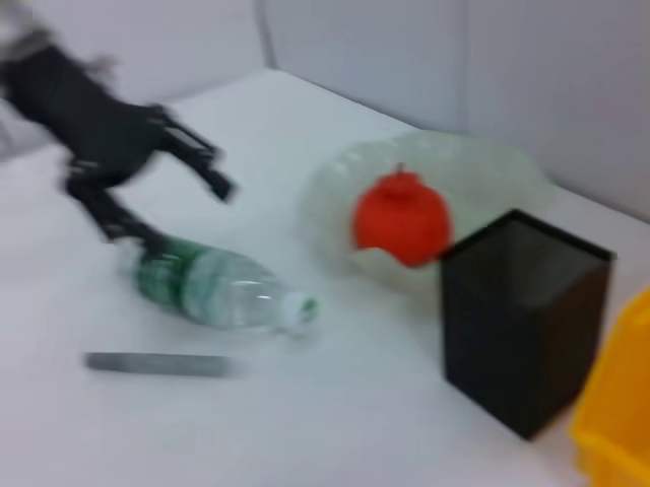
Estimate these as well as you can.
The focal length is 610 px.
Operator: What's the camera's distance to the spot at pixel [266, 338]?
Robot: 48.6cm
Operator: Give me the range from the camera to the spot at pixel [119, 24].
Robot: 83.7cm
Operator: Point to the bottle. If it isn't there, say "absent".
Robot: [218, 289]
